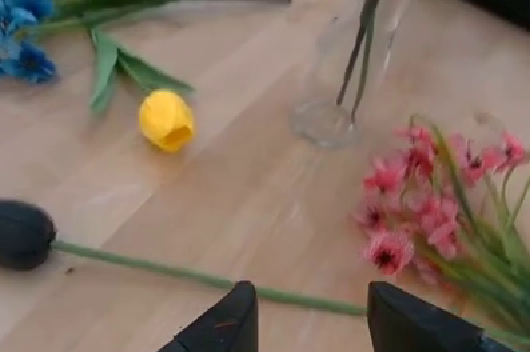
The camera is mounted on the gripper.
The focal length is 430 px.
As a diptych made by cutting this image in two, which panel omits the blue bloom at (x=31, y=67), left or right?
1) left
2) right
2
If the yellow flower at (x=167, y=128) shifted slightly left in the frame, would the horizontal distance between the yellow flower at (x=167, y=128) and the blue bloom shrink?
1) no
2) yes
2
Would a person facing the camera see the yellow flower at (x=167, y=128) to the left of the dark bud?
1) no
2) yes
2
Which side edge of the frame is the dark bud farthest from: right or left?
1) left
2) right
2
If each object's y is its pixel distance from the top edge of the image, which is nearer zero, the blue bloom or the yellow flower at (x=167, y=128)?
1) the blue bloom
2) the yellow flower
1
